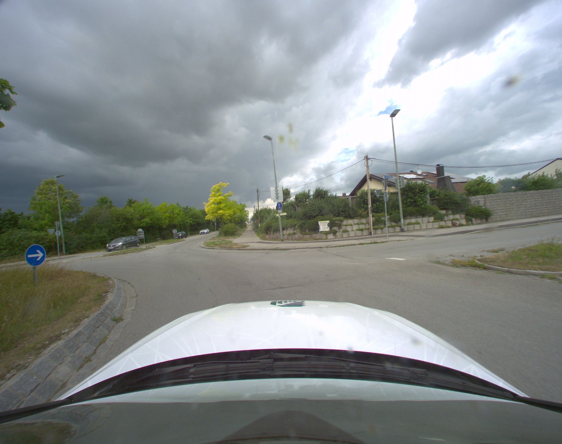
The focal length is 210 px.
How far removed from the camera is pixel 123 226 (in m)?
30.0

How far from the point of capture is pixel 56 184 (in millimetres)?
26128

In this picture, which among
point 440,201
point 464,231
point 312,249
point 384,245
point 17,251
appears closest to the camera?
point 384,245

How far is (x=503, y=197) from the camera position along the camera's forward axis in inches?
637

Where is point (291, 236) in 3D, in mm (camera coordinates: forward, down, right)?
(17771, 1298, 583)

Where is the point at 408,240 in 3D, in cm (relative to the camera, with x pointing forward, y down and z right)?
(1124, 103, 661)

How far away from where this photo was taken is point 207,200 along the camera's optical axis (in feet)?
98.2

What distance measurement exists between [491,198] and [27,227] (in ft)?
141

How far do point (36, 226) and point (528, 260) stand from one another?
36.1 m

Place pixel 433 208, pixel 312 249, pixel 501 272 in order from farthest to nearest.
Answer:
pixel 433 208 > pixel 312 249 > pixel 501 272

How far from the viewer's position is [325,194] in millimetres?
17359

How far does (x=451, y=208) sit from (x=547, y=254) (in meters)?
11.7

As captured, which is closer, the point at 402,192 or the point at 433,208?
the point at 433,208

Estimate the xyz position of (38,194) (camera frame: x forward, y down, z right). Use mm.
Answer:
(24810, -3091, -29105)

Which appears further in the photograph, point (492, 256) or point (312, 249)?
point (312, 249)

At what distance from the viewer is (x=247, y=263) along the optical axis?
8563 millimetres

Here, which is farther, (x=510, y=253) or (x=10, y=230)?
(x=10, y=230)

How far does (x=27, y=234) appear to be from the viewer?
1977 centimetres

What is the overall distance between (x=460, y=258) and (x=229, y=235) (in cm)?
2856

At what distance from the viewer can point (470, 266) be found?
18.3 ft

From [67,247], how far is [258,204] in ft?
70.3

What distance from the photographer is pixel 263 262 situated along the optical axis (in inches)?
330

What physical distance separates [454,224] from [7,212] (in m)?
41.0
